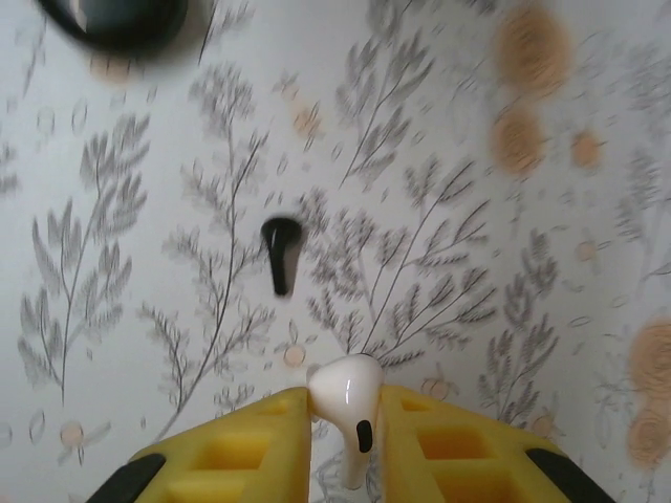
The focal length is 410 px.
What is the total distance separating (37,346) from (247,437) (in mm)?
125

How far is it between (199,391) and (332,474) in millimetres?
69

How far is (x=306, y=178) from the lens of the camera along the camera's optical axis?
16.9 centimetres

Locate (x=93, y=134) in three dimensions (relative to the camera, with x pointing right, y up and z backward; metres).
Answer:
(-0.091, 0.043, -0.151)

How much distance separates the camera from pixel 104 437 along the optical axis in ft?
0.52

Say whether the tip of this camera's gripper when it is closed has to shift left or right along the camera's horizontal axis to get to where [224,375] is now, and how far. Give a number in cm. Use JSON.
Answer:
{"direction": "left", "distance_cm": 4.8}

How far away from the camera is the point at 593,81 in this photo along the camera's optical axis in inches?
7.69

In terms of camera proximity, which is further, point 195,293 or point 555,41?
point 555,41

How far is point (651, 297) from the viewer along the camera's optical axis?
21.0 cm

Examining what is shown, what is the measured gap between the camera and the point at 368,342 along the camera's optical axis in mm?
179

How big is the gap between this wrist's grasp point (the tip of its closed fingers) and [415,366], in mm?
98

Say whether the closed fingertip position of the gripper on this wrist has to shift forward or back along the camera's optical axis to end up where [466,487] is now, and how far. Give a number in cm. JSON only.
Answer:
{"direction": "back", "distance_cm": 3.4}

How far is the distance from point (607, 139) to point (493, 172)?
6.5cm

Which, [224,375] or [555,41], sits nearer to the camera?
[224,375]

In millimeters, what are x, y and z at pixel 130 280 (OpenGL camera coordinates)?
(-80, -11, -157)

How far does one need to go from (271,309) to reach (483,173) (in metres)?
0.11

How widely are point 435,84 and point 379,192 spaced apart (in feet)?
0.18

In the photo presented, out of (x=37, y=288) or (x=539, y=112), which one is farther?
(x=539, y=112)

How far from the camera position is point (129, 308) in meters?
0.16

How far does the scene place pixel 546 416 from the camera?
0.20m

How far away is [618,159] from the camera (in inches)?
7.91

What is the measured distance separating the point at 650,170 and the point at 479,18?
0.384 ft

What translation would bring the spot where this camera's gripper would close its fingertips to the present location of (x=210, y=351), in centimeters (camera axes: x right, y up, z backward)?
(-5.3, -0.5, -7.1)

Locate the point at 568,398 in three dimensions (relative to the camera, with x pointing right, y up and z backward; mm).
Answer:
(115, -74, -203)

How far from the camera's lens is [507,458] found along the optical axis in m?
0.06
